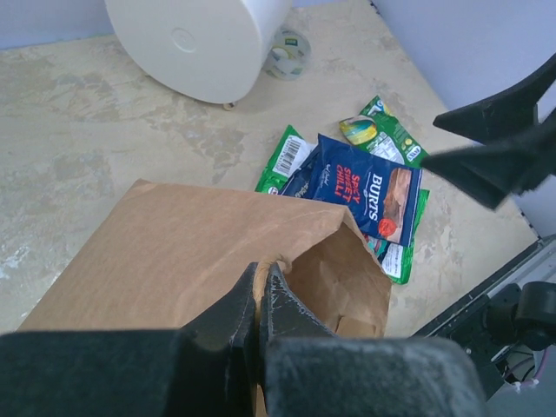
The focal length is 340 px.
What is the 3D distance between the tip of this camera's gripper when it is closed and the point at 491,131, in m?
0.330

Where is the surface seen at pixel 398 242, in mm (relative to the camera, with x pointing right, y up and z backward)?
(182, -49, -529)

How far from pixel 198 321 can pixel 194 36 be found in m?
0.471

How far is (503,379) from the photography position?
55.3 cm

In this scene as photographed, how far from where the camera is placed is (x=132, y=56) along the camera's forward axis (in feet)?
1.734

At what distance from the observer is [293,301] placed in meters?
0.096

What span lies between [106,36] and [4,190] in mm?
322

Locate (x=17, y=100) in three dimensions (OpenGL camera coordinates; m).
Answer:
(-0.402, 0.169, -0.508)

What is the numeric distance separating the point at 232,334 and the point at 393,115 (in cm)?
71.8

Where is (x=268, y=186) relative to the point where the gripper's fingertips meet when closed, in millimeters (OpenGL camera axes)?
(-15, 66, -406)

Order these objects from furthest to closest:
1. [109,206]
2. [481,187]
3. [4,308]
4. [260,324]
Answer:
[109,206], [4,308], [481,187], [260,324]

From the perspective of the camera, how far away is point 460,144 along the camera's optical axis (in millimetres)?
749

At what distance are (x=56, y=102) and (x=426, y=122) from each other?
706 mm

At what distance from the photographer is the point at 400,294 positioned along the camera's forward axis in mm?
567

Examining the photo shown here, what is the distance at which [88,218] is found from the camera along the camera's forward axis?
474 millimetres

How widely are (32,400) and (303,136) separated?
62.5 cm

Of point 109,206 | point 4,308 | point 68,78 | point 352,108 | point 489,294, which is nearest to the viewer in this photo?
point 4,308

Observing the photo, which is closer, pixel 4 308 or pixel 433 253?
pixel 4 308

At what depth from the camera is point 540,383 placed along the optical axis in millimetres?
579

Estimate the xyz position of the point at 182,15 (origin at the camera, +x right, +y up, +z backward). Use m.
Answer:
(-0.129, 0.254, -0.433)

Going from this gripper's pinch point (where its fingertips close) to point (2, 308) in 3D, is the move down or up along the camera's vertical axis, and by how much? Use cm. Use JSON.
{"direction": "down", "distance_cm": 9.4}

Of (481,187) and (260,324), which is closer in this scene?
(260,324)

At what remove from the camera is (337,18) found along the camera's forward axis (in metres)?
0.787

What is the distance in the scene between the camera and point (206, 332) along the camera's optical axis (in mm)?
74

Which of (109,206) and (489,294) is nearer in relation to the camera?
(109,206)

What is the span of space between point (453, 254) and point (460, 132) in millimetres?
332

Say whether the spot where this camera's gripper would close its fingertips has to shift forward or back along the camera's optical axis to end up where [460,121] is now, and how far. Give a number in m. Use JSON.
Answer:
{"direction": "forward", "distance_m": 0.216}
